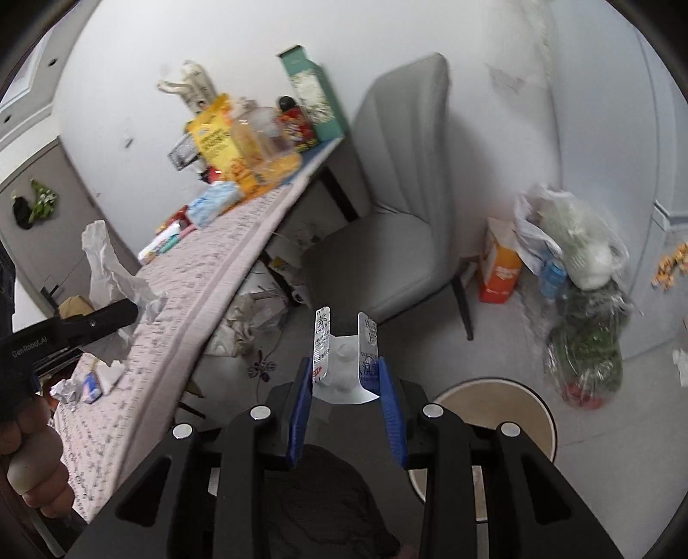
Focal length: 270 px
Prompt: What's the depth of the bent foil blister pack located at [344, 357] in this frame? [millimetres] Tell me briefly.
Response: Estimated at 116 millimeters.

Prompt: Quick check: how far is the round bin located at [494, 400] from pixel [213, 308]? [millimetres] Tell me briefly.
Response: 461 millimeters

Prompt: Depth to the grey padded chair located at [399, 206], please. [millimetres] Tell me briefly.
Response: Looks like 813 millimeters.

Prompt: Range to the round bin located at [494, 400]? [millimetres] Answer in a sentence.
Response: The camera is 391 millimeters from the round bin located at [494, 400].

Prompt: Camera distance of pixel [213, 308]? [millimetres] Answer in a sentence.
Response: I'd say 255 millimeters.

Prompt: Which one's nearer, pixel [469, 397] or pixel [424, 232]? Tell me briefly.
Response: Pixel [469, 397], I think.

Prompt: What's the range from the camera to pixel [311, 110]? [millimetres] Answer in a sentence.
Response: It's roughly 681 millimeters from the lens.

